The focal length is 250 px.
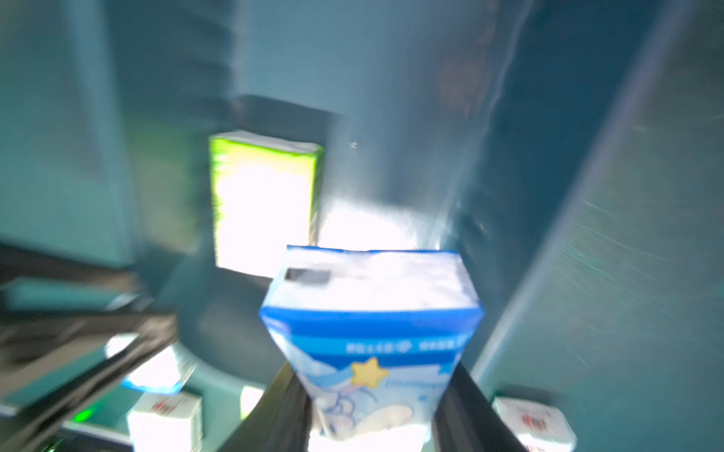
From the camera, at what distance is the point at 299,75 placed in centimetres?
13.7

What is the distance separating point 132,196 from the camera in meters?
0.103

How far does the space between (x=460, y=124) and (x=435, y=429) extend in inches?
5.01

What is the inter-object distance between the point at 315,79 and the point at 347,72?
0.018m

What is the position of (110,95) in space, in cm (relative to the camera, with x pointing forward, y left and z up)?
(8.7, 8.6, 3.8)

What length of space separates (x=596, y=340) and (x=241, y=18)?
0.303m

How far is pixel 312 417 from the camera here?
72mm

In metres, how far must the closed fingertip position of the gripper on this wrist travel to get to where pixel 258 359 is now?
0.080

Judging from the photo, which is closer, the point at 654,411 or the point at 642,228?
the point at 642,228

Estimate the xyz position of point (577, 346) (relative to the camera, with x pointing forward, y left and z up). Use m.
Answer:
(0.192, -0.164, -0.093)

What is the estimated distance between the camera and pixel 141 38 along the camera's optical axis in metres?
0.089

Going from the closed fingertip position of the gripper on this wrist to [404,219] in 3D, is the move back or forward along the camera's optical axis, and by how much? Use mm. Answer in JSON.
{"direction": "forward", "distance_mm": 67}

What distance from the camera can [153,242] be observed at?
117 millimetres

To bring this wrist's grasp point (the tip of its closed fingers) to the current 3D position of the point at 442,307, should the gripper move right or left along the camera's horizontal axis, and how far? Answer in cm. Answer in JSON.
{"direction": "right", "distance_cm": 1.7}

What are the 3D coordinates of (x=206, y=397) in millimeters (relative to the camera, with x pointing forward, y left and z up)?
(251, 153, -168)

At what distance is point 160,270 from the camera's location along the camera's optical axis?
0.407 ft

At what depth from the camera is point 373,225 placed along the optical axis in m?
0.165

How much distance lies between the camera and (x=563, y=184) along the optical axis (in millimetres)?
88

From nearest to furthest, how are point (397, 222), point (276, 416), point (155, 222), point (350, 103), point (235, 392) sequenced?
point (276, 416) < point (155, 222) < point (350, 103) < point (397, 222) < point (235, 392)

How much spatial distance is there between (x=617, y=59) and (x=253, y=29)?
5.95 inches

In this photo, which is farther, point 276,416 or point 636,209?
point 636,209

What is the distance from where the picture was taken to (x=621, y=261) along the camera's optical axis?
0.165 metres

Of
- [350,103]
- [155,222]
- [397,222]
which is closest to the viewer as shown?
[155,222]

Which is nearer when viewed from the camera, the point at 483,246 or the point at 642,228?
the point at 483,246

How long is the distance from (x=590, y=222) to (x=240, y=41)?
224 mm

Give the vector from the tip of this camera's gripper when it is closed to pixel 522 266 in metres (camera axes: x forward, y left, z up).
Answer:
(0.005, -0.063, 0.032)

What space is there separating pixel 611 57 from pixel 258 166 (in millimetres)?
143
